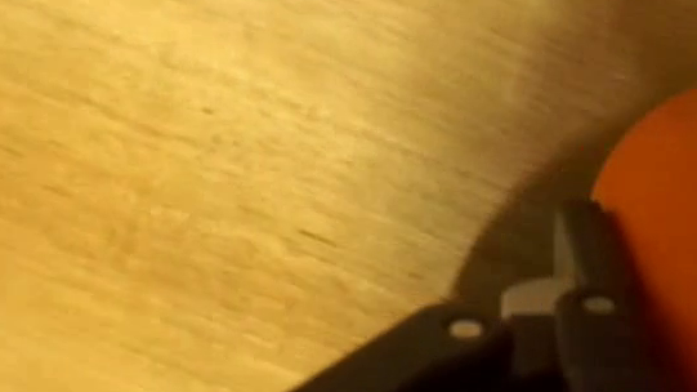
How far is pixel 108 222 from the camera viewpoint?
11.51 inches

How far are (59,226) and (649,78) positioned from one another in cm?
17.9

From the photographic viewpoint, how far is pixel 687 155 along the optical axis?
0.496 feet

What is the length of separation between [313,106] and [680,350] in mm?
157

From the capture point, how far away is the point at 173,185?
0.925 feet

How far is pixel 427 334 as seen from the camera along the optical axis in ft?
0.388

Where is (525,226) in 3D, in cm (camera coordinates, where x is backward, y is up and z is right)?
(-26.2, -0.9, 5.0)

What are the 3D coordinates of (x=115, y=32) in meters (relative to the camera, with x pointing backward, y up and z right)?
(-0.265, 0.045, -0.063)

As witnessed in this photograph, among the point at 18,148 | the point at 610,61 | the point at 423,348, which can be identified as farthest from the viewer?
the point at 18,148

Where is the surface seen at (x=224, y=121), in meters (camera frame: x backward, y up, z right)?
(-0.269, 0.021, -0.034)

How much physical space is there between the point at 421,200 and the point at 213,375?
9.5cm

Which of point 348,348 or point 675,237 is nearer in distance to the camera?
point 675,237

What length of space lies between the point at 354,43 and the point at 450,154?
0.040 m

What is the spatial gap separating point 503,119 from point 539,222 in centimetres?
3.2

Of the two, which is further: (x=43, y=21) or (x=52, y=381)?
(x=52, y=381)

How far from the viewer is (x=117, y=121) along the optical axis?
277 millimetres

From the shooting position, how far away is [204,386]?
1.022ft

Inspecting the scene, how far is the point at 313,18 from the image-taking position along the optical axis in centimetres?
25.0

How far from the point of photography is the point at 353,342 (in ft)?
0.957

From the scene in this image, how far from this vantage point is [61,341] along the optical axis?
0.316 meters

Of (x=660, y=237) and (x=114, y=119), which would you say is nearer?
(x=660, y=237)

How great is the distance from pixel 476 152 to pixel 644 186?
10.2 centimetres

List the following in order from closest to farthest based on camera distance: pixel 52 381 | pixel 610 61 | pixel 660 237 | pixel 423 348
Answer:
1. pixel 423 348
2. pixel 660 237
3. pixel 610 61
4. pixel 52 381
